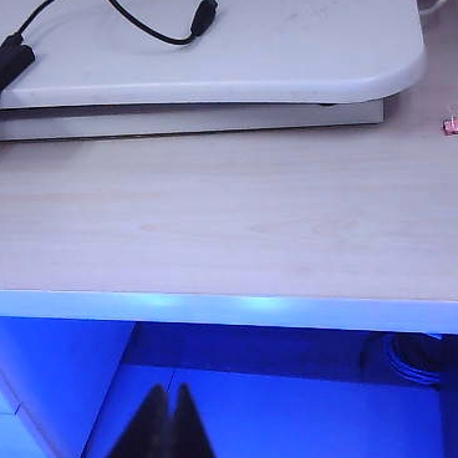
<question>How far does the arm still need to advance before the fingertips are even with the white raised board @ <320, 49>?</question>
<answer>335 millimeters.</answer>
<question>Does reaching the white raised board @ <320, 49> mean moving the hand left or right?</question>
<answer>Right.</answer>
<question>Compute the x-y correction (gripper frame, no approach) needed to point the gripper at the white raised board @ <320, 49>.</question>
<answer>Right by 69 millimeters / down by 57 millimeters.</answer>
